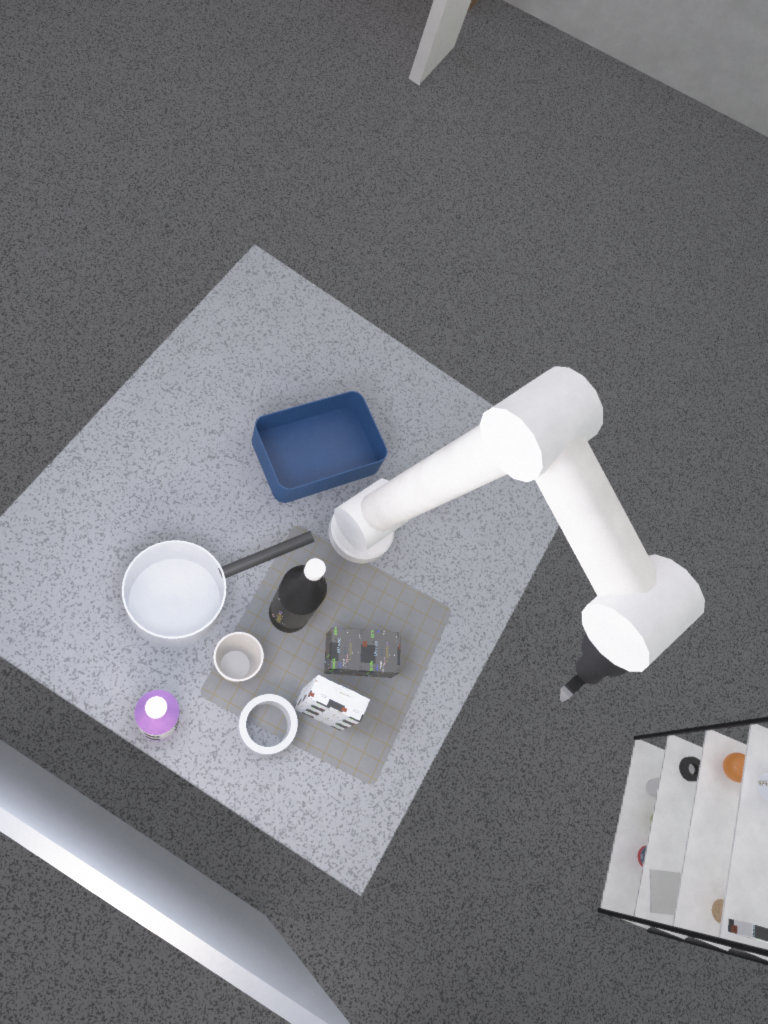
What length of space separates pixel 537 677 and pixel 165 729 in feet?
4.96

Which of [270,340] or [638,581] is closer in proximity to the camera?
[638,581]

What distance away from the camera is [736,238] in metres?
3.35

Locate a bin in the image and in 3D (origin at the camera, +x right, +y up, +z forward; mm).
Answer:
[318,446], at (-132, 132, 1567)

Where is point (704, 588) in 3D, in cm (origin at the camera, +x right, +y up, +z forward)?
(111.5, -26.6, 270.2)

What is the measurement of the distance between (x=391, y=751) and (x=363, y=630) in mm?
224

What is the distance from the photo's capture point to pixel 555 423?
84.9 centimetres

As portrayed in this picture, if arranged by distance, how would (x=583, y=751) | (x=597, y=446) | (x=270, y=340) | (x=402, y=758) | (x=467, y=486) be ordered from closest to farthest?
(x=467, y=486)
(x=402, y=758)
(x=270, y=340)
(x=583, y=751)
(x=597, y=446)

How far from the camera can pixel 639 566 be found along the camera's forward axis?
878mm

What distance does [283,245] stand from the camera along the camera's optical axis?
2.76 m

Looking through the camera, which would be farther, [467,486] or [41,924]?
[41,924]

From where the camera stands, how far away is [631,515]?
2.73 meters

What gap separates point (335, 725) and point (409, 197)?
2.27 metres

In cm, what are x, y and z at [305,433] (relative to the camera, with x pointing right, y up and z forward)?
(-15.9, 15.9, 157.0)

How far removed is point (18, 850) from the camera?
6.379ft

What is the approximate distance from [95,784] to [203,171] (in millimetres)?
2080

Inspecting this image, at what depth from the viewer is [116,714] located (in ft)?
4.29

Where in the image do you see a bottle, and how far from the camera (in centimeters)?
[298,596], 123.4 centimeters

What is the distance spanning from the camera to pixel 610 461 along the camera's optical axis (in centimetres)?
278.9
